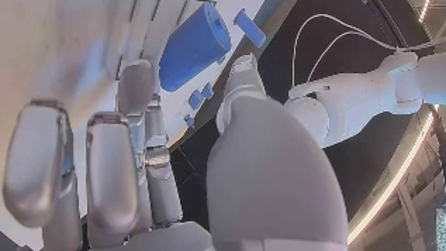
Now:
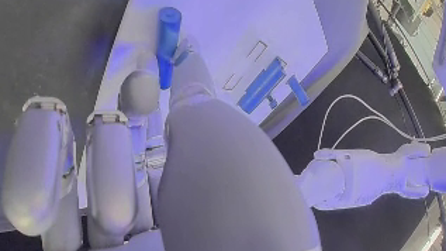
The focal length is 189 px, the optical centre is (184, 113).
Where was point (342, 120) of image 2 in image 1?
[315, 44]
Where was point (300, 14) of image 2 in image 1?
out of view
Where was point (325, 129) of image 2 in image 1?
[297, 58]
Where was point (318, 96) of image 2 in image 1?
[284, 23]
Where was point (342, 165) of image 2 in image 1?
[323, 100]
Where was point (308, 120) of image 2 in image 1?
[278, 52]
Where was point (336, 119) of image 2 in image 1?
[308, 44]
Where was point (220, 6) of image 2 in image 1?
out of view
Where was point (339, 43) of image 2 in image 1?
out of view
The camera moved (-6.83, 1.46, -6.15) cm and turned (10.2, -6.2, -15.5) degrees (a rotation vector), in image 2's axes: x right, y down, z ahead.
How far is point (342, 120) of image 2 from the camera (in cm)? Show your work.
Match in image 1: (315, 44)
Lens distortion: too large to triangulate
Estimated depth ~ 60.4 cm
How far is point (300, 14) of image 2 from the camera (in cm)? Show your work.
Match in image 1: out of view, so can't triangulate
Estimated depth ~ 18.3 cm
